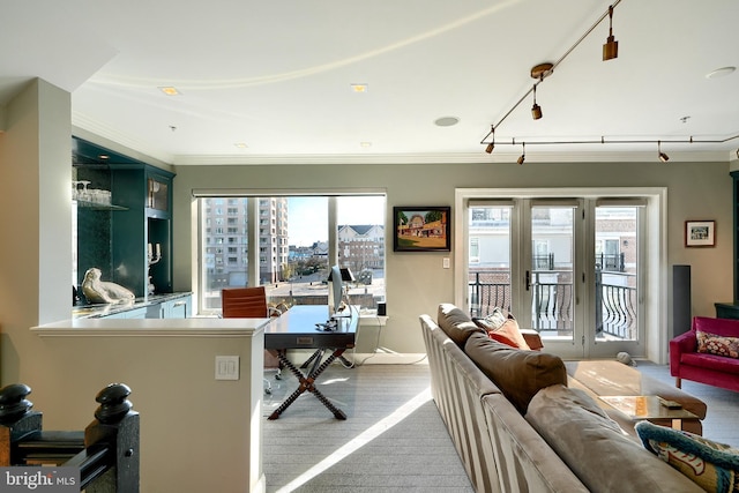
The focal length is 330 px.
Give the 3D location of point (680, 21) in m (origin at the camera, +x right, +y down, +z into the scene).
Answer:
(1.63, -1.18, 1.74)

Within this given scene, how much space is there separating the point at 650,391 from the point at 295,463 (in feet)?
8.21

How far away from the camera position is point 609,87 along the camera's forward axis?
2.42 m

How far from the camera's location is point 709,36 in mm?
1861

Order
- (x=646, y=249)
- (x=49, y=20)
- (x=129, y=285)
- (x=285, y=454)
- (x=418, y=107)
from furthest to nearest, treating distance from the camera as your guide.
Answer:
(x=646, y=249), (x=129, y=285), (x=418, y=107), (x=285, y=454), (x=49, y=20)

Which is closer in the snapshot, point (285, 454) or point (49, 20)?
point (49, 20)

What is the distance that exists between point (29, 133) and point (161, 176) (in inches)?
87.0

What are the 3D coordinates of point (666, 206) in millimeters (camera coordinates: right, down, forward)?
(3628, -493, 4039)

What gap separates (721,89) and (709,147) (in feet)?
6.17

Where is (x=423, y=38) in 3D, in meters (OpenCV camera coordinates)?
(0.30, -1.17, 1.87)

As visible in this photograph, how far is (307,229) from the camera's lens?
440 centimetres

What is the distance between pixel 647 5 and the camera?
162 cm

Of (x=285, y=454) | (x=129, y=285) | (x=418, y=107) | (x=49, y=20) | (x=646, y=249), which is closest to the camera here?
(x=49, y=20)

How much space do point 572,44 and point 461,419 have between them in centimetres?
232

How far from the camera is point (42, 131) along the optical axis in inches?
71.4

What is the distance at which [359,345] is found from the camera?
13.6 feet

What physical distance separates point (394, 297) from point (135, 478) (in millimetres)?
3590

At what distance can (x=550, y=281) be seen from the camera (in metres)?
4.26

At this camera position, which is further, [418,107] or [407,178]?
[407,178]

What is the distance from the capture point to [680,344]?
3.23 metres

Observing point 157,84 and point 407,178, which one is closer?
point 157,84

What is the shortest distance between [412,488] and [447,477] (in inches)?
9.5

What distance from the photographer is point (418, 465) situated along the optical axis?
2164mm
